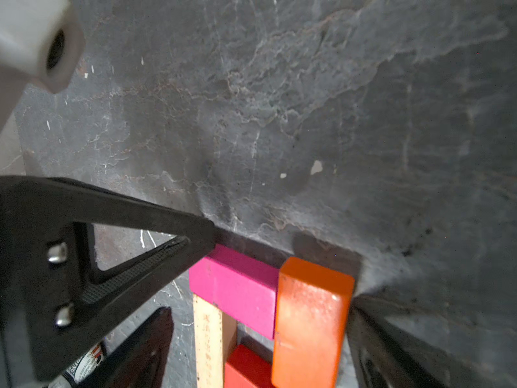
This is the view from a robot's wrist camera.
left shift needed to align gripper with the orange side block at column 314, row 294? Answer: no
